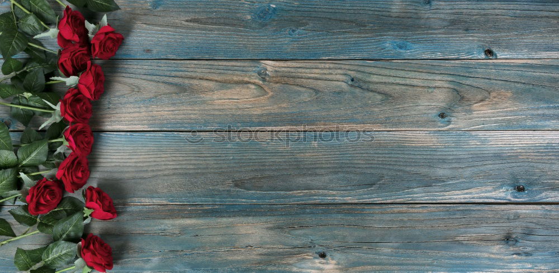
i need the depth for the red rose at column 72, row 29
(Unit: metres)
About 0.802 m.
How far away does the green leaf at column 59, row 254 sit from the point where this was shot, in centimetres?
Maybe 77.8 cm.
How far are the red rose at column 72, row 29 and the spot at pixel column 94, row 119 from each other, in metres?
~0.174 m
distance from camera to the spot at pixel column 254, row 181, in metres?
It's about 0.859 m away.
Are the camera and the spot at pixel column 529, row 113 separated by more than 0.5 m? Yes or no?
yes
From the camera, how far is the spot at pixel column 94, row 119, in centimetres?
Approximately 85.6 cm.
